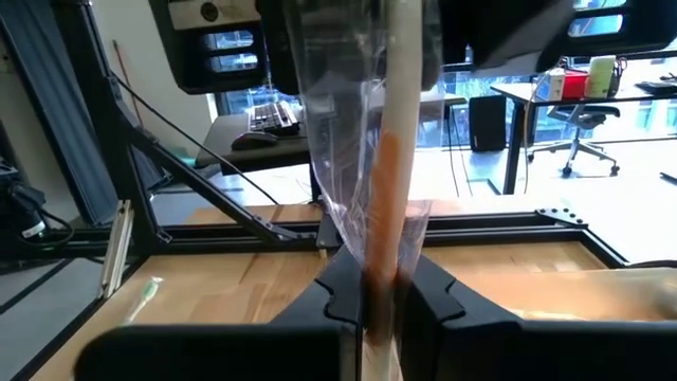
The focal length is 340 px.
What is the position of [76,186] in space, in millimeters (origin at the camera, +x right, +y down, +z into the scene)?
(-1805, -22, 2268)

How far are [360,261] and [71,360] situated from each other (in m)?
0.483

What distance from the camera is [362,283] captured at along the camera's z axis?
0.075 meters

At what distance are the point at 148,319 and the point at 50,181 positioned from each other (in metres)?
2.572

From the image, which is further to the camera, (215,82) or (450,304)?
(215,82)

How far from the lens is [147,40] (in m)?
3.099

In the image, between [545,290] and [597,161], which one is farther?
[597,161]

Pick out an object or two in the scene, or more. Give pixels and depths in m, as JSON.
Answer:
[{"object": "wrapped toothbrush", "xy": [391, 159], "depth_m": 0.076}]

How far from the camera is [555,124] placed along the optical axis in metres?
3.286

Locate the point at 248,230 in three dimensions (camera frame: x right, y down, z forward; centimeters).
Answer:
(-16.2, 6.7, 56.8)

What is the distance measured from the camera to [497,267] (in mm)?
502

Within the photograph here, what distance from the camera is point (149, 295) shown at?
0.490 m

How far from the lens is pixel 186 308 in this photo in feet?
1.514

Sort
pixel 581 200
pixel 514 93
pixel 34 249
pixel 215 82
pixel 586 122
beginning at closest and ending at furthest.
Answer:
pixel 215 82, pixel 34 249, pixel 514 93, pixel 581 200, pixel 586 122

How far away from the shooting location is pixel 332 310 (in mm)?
61

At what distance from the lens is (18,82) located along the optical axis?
2.077 metres

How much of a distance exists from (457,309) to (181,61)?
134 mm

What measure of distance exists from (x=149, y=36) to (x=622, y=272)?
3739 millimetres
